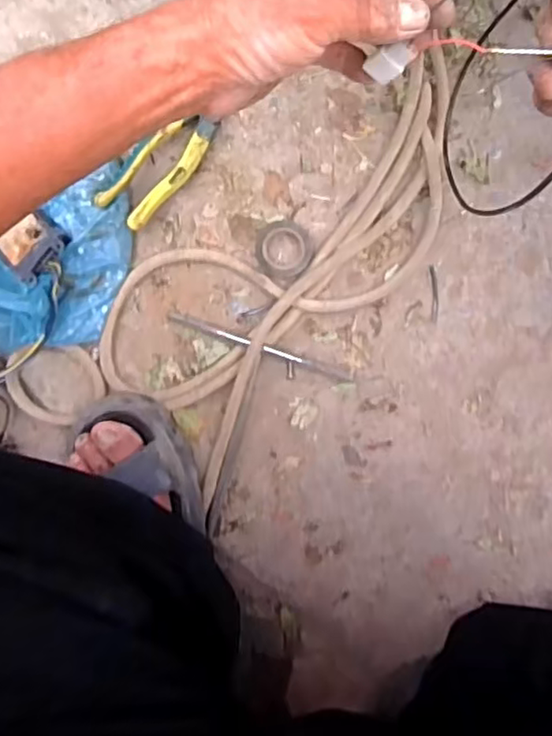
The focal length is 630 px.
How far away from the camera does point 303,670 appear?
2.152 feet

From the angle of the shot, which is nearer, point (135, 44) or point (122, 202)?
point (135, 44)

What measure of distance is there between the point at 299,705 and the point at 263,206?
1.537 feet

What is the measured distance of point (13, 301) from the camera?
553mm

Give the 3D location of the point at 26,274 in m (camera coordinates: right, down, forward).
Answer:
(-0.229, -0.089, 0.578)

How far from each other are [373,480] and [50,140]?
459 millimetres

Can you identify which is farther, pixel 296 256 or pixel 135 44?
pixel 296 256

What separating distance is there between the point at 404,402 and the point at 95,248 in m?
0.325

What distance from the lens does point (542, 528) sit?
625mm

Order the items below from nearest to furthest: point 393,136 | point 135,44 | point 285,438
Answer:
point 135,44 → point 393,136 → point 285,438

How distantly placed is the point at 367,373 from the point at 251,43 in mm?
391

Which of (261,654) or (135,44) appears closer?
(135,44)

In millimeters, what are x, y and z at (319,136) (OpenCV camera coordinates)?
(42, -221, 574)

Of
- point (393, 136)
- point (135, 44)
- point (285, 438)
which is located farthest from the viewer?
point (285, 438)

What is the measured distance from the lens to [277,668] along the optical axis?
25.86 inches

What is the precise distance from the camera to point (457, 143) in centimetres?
56.6

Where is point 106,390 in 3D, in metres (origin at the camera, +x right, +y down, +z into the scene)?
(-0.163, 0.017, 0.627)

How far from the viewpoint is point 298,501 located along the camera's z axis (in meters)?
0.633

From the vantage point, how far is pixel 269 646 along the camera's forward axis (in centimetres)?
65.2

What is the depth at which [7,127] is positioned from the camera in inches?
9.64

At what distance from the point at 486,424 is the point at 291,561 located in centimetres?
22.5

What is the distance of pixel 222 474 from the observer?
2.060 feet

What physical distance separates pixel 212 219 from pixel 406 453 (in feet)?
0.946
